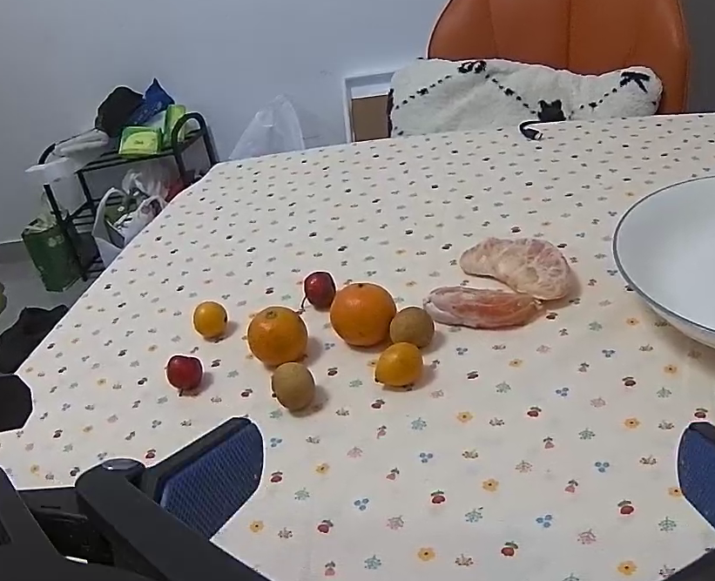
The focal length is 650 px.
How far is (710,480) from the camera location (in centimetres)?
10.6

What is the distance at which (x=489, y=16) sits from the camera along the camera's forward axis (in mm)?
1095

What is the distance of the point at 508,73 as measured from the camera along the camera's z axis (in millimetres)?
1019

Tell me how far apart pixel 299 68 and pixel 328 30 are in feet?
0.534

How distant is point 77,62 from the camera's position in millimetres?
2142

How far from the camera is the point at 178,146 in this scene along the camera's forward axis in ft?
6.595

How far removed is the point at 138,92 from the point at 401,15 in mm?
979

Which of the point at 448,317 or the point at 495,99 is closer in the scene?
the point at 448,317

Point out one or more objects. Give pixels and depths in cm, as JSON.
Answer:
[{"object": "white plate", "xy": [676, 252], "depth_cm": 40.8}, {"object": "black-and-white cushion", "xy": [519, 95], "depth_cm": 100.8}]

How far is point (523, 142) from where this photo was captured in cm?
66.3

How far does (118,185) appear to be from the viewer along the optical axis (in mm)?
2244

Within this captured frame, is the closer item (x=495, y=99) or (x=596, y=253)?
(x=596, y=253)

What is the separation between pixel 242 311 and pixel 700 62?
1.759 m

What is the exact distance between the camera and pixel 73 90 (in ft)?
7.232

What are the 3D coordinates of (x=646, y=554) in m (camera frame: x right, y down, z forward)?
(0.121, 0.117, 0.245)

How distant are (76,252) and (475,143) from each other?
206.3cm

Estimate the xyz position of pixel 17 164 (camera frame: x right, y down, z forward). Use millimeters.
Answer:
(-1461, -509, 2455)

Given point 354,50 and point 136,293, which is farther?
point 354,50
